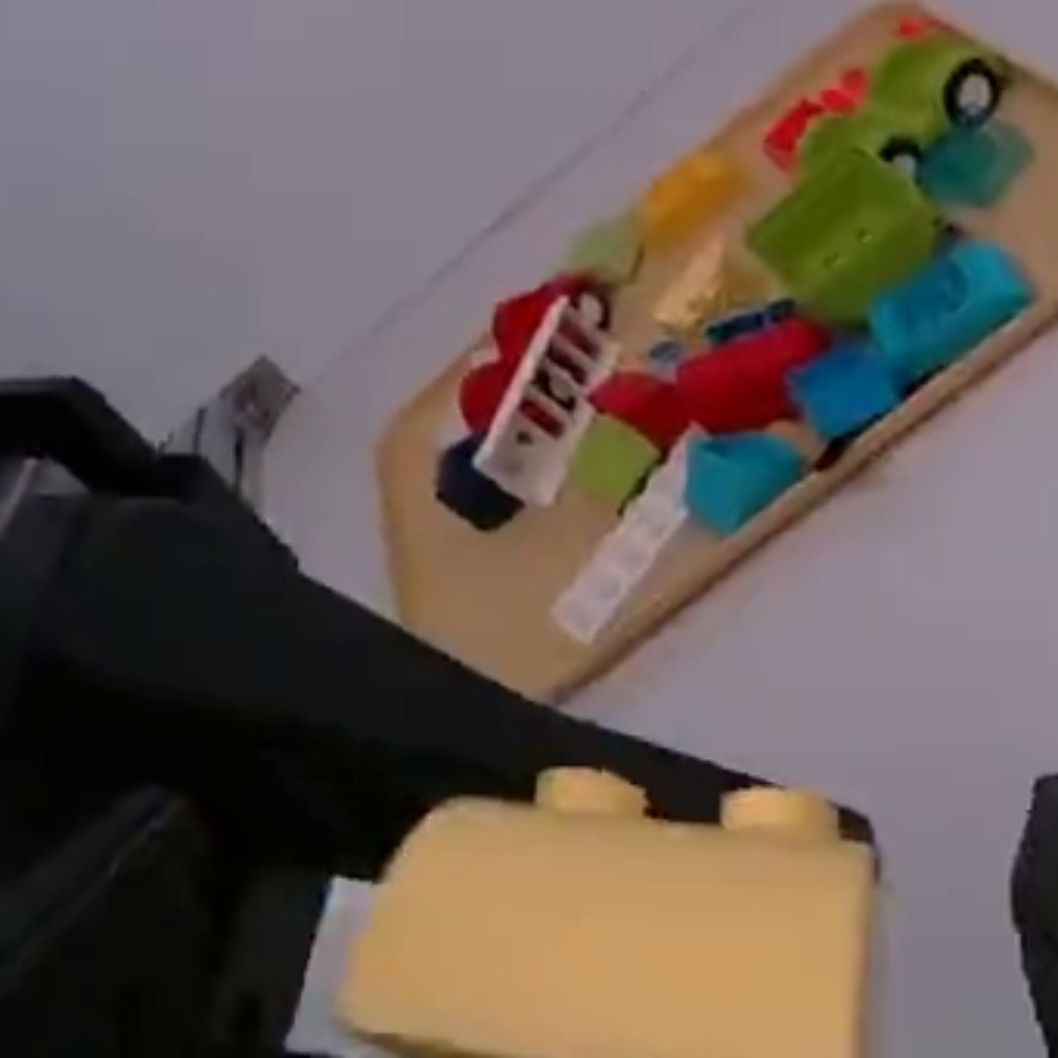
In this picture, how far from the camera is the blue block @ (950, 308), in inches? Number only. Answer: 17.6
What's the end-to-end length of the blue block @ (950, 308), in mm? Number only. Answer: 59
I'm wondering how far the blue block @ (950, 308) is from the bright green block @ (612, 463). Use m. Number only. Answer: 0.157
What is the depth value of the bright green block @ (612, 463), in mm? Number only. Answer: 522
